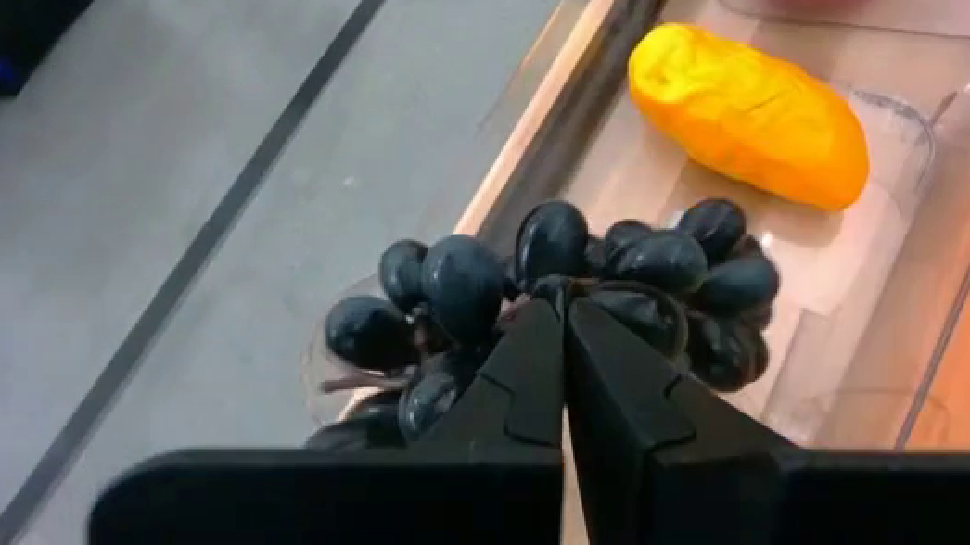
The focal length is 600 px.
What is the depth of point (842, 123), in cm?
23.6
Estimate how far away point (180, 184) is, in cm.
165.8
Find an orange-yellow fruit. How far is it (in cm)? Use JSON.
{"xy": [759, 121], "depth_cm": 24.2}
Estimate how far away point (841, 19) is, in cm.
29.8
